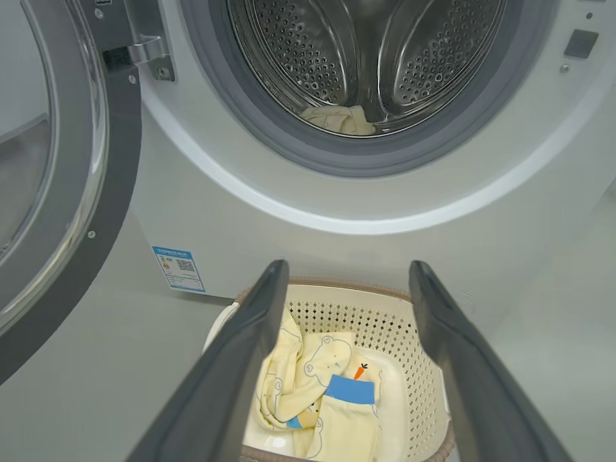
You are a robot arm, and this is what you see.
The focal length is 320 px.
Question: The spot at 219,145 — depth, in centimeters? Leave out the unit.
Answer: 38.9

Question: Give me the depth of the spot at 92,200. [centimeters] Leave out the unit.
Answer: 21.5

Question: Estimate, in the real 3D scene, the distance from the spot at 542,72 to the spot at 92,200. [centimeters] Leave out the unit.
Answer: 38.1

